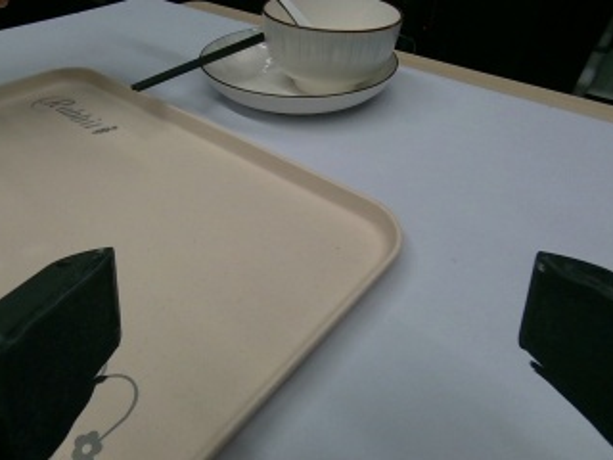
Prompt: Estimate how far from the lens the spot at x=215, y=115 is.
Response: 13.5 in.

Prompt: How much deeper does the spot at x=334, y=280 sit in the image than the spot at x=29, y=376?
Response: 6.2 in.

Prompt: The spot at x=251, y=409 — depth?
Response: 6.2 in.

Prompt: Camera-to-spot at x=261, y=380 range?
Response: 6.9 in.

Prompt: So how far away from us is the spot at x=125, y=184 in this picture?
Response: 10.6 in.

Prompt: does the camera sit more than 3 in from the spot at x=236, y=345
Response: Yes.

